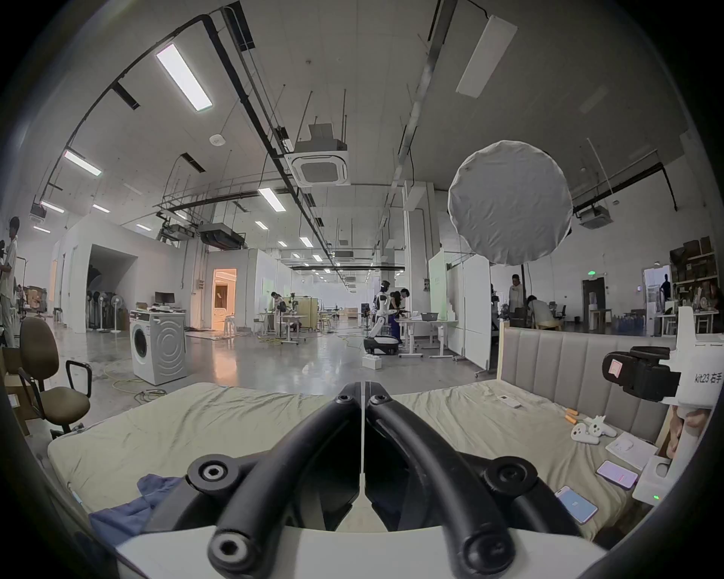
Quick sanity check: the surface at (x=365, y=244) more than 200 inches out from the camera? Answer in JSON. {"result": true}
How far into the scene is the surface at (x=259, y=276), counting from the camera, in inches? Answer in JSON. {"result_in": 275.1}
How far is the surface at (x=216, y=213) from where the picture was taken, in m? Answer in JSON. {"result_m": 6.324}
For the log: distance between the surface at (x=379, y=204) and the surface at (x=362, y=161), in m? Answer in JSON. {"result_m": 2.364}
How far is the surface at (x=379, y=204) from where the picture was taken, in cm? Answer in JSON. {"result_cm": 782.3}
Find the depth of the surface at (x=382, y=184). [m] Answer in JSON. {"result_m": 6.711}
